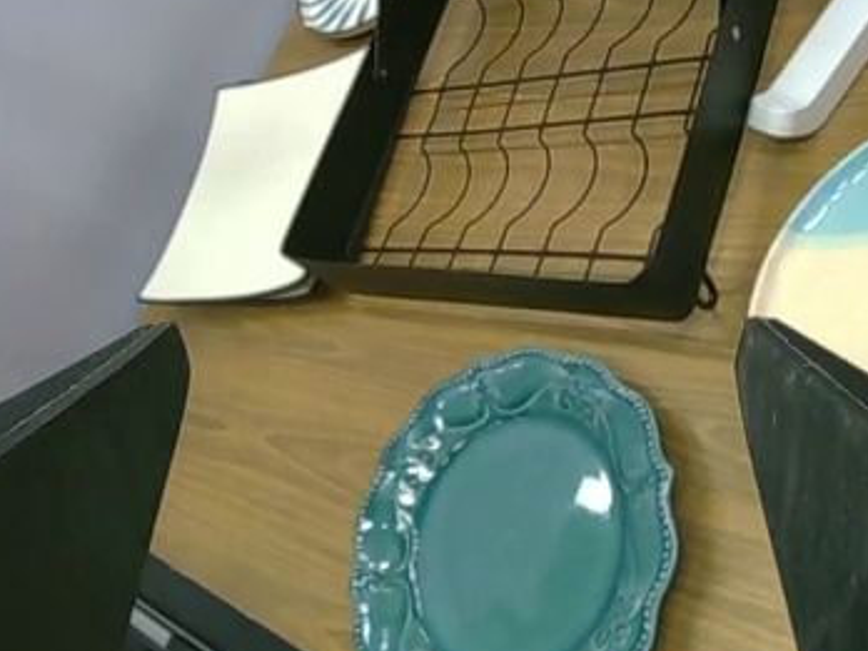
tool tip to the teal plate seen at [515, 527]: 394 mm
